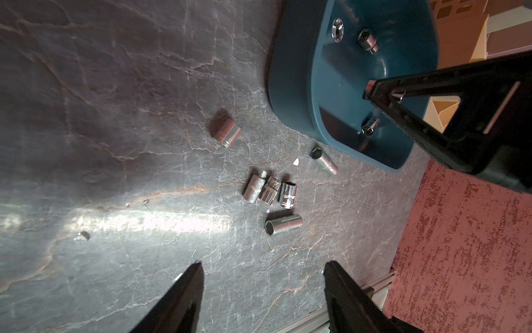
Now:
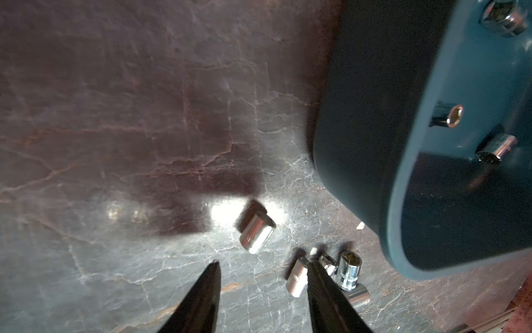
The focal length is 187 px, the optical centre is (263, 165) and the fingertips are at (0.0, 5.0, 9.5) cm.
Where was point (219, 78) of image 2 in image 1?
[211, 7]
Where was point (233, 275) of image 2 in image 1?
[203, 177]
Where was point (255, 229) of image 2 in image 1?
[227, 129]
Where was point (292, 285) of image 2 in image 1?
[248, 194]
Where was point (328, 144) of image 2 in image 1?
[277, 69]
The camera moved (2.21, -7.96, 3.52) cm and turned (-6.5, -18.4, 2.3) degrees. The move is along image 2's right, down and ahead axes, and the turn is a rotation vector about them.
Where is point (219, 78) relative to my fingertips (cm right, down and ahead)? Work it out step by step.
Match in image 1: (211, 7)
Lens distortion: small, but non-square pixels can throw off triangulation
Estimated depth: about 9.0 cm
Right of the camera: about -2.1 cm
Down from the camera: about -3.9 cm
From the fingertips = (right, down, depth) - fingertips = (-2.1, -3.9, 9.0) - (0.0, 5.0, 9.5) = (-2.1, -8.9, -0.5) cm
Between the fingers? no
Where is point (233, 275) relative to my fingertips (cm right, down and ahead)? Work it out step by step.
Match in image 1: (203, 177)
Lens distortion: small
With the camera's turn undone = (203, 177) rotated by (6.5, 18.4, -2.3) degrees = (265, 157)
Disparity in y = 157 - 275 = -118 px
Pixels from centre = 157 - 165 = -8 px
Depth = (focal length * move down - pixels from centre * move ahead) / disparity = (187 * (-7.96) - (-8) * 3.52) / (-118) = (-1488.52 - (-28.16)) / (-118) = -1460.36 / (-118) = 12.4 cm
Right of the camera: about -2.0 cm
Down from the camera: about 6.8 cm
From the fingertips = (right, down, depth) - fingertips = (-2.0, 6.8, 12.4) - (0.0, 5.0, 9.5) = (-2.0, 1.8, 2.9) cm
Between the fingers? no
